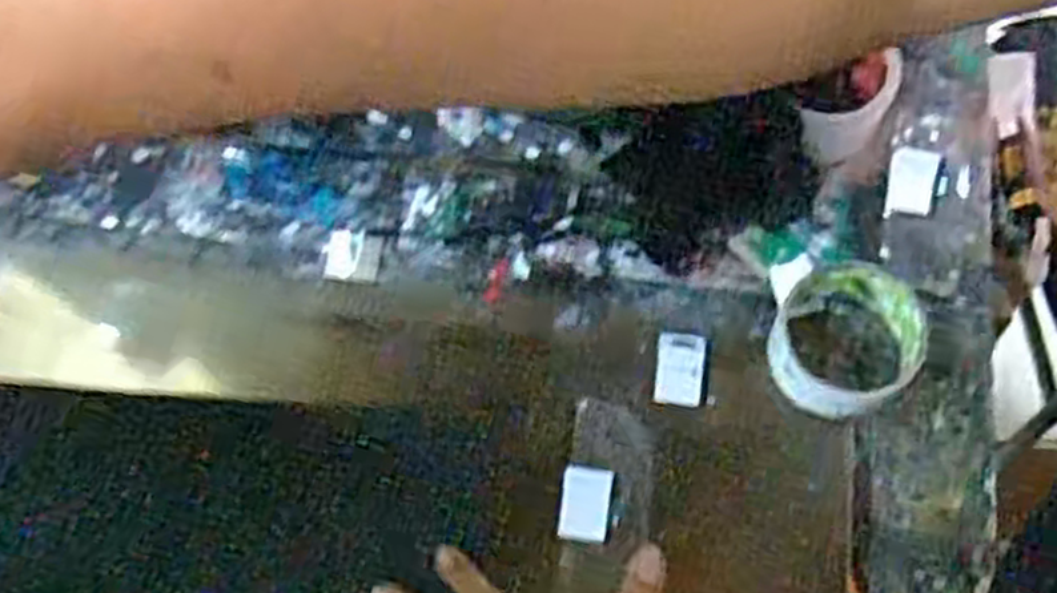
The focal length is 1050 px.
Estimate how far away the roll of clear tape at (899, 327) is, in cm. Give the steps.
Endpoints: (767, 339), (928, 339)
True size ≈ 9.6 cm
Apparent size = 928 − 767 = 161 px
Depth = focal length × true size ÷ apparent size = 1050 × 9.6 ÷ 161 = 62.6 cm
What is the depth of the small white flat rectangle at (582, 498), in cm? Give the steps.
Endpoints: (590, 466), (582, 542)
True size ≈ 4.5 cm
Apparent size = √((590 − 582)² + (542 − 466)²) = 76 px
Depth = focal length × true size ÷ apparent size = 1050 × 4.5 ÷ 76 = 62.2 cm
